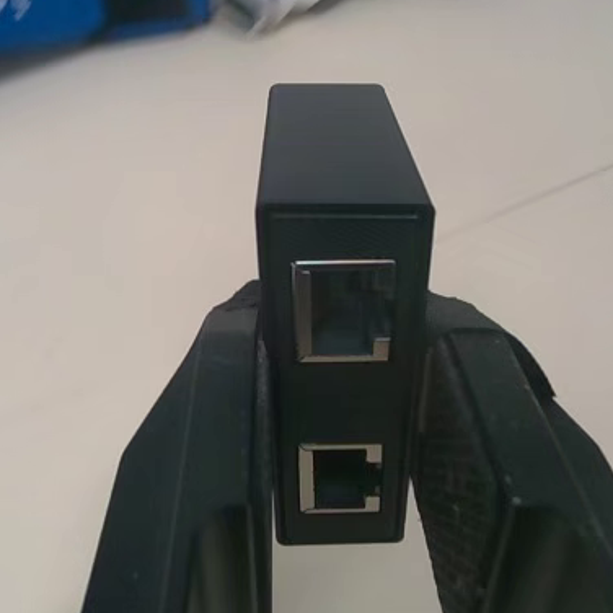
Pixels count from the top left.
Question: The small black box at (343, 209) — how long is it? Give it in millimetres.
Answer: 70 mm

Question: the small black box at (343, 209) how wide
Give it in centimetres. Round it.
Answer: 2 cm

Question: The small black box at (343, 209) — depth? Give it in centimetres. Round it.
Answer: 7 cm

